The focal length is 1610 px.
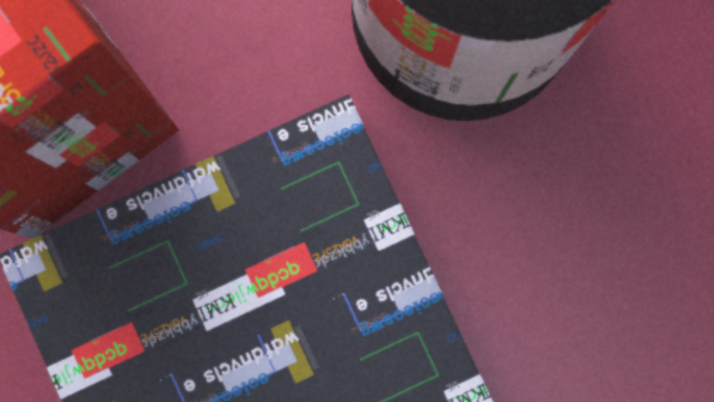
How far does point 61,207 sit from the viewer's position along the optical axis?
0.517 m

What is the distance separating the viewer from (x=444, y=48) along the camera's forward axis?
0.411 m

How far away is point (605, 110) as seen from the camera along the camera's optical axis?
1.762 ft

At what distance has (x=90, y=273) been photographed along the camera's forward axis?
50.5 cm

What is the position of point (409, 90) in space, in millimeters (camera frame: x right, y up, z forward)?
(17, 35, 505)

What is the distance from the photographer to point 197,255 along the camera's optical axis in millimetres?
506

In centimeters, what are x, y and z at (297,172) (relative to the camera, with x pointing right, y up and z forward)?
(-1.9, 0.9, 50.8)

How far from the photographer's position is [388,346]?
0.503 m

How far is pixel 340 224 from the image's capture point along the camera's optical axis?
1.661 feet

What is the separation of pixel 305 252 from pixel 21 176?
0.103m

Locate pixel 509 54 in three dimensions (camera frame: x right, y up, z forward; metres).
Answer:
(0.038, 0.037, 0.405)

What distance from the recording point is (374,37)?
18.50 inches

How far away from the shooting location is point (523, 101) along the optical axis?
1.722ft
